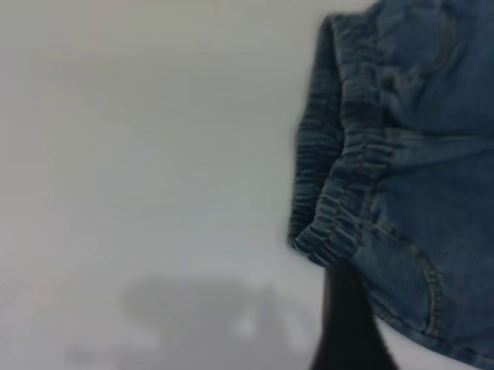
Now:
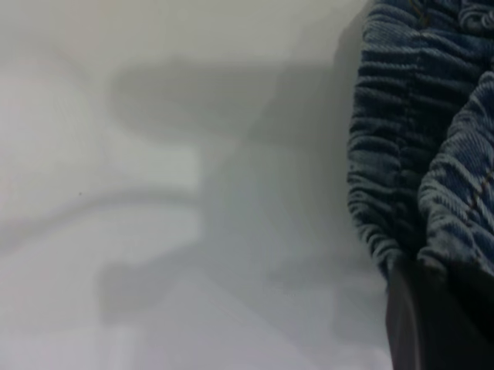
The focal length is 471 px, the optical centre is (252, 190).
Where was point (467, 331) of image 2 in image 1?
on the gripper
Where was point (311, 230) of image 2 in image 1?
[279, 221]
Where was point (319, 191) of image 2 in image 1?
[280, 203]
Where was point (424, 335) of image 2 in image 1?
on the gripper
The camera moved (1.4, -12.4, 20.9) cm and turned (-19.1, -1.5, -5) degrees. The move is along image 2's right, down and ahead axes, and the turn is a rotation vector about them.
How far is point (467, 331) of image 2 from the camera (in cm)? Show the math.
Match in image 1: it moves with the camera, so can't triangulate
Depth by eye ≈ 9.2 cm
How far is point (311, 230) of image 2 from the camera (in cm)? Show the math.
Match in image 1: (279, 221)
Lens distortion: small
Without the rotation = (279, 221) rotated by (19.1, 1.5, 5) degrees = (297, 64)
Disparity in y = 64 - 230 = -166 px
Pixels from centre = 64 - 190 = -126 px
Depth = (focal length × move down - pixels from centre × move ahead) / disparity = (471 × (-12.4) - (-126) × 20.9) / (-166) = (-5840.4 - (-2633.4)) / (-166) = -3207 / (-166) = 19.3 cm
